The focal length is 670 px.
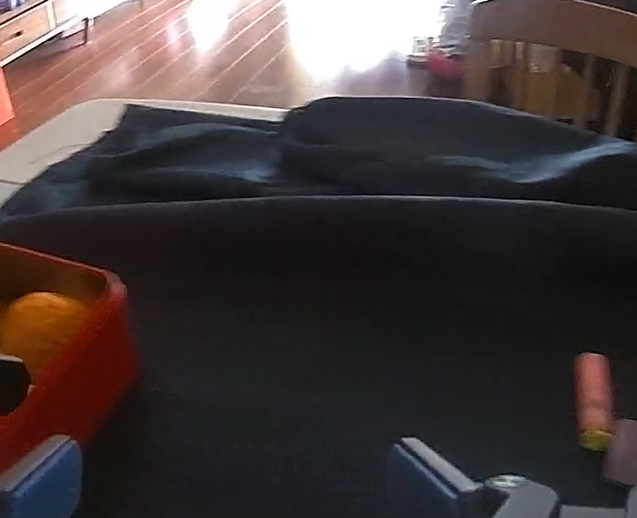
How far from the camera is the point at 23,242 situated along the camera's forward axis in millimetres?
446

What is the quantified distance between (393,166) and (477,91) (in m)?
0.606

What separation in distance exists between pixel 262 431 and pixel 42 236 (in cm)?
22.2

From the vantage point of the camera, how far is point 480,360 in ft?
1.236

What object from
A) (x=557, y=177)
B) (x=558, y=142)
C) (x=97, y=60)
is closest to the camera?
(x=557, y=177)

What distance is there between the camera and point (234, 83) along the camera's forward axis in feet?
8.948

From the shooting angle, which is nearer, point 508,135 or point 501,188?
point 501,188

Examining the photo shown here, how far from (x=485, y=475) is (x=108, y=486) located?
0.621ft

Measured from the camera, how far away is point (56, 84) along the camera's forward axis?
274.9cm

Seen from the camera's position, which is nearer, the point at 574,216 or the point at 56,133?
the point at 574,216

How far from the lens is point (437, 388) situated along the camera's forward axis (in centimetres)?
36.2

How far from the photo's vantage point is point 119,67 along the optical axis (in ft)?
9.571

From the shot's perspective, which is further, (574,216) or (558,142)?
(558,142)

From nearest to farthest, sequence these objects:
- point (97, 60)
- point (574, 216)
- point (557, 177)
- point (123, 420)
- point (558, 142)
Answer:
point (123, 420), point (574, 216), point (557, 177), point (558, 142), point (97, 60)

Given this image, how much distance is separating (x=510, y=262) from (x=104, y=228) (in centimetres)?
26.6

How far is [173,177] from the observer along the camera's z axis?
517 millimetres

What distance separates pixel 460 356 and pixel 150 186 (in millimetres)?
280

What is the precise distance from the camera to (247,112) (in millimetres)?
628

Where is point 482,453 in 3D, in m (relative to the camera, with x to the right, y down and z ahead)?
(0.086, 0.098, 0.327)

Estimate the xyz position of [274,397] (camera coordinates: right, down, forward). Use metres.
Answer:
(-0.023, 0.075, 0.358)

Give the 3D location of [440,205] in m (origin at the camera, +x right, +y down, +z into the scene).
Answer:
(0.076, -0.033, 0.409)

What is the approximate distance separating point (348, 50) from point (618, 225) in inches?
111.01

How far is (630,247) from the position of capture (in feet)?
1.281
